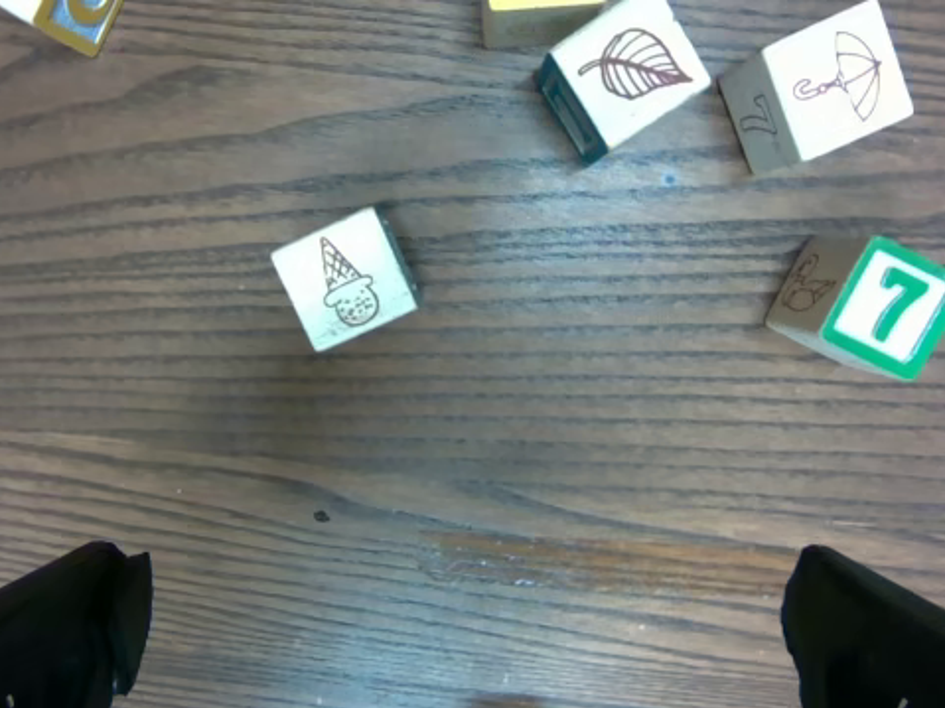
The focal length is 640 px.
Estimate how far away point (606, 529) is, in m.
0.209
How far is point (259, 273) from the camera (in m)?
0.200
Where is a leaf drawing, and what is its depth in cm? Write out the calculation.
Pixel: (640, 68)
Edges: (613, 94), (666, 47)
Span in the image = sqrt((666 - 613)**2 + (94 - 47)**2) = 71 px
Physical span ~ 1.7 cm
Depth = focal length * physical span / span in the image = 640 * 1.7 / 71 = 15.3 cm
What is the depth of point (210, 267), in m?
0.200
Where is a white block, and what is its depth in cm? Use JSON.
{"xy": [815, 95], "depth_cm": 15.9}
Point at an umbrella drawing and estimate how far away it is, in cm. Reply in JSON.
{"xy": [855, 79], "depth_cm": 15.8}
